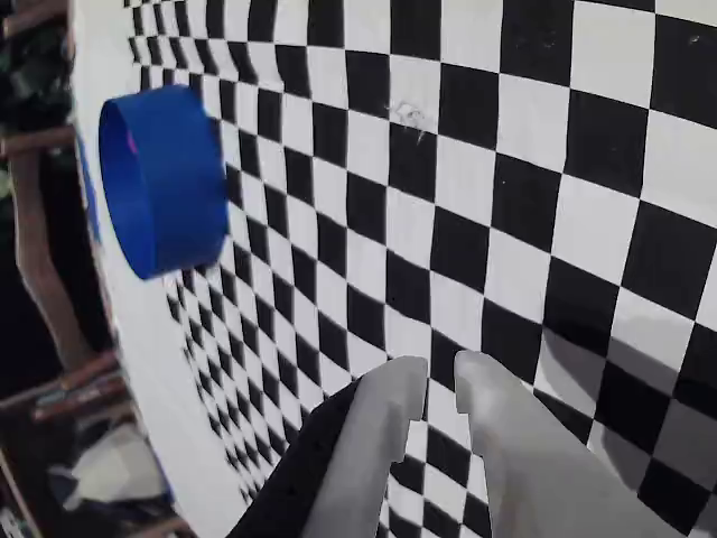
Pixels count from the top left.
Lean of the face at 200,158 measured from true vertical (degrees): 0
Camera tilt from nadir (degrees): 57
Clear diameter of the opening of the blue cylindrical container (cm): 9.9
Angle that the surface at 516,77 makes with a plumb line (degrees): 90
